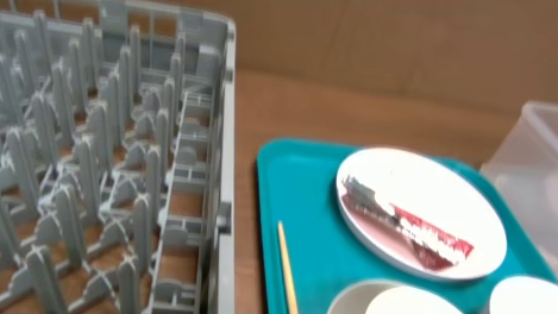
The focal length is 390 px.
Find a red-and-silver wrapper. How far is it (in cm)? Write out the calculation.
Pixel: (441, 251)
Opposite edges: (344, 197), (460, 262)
Size in pixels = √((460 − 344)² + (262 − 197)²) = 133 px
Real size ≈ 12.0 cm
Depth = focal length × real size ÷ size in pixels = 390 × 12.0 ÷ 133 = 35.2 cm
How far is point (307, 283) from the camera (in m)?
0.35
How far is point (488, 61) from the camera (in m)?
0.60
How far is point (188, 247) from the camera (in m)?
0.34
